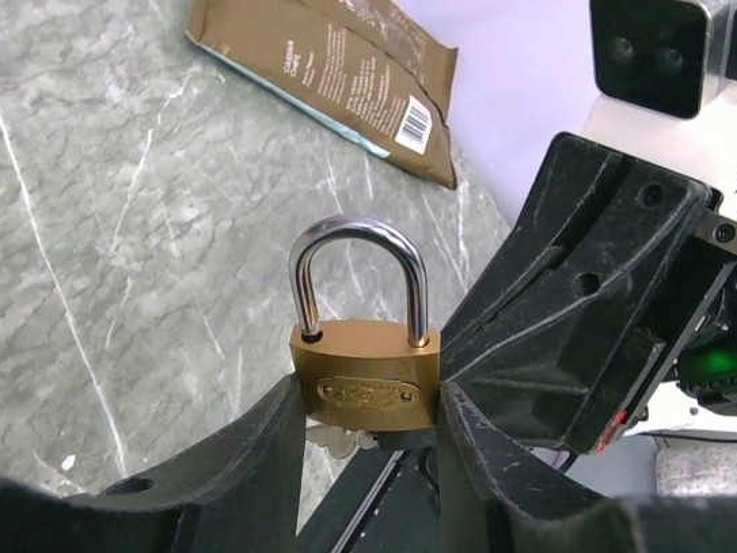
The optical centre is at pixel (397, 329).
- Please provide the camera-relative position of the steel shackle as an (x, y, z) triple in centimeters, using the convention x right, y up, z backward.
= -1.3, 2.2, -11.7
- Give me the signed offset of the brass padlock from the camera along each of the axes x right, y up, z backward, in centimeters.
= -0.7, -1.1, -13.0
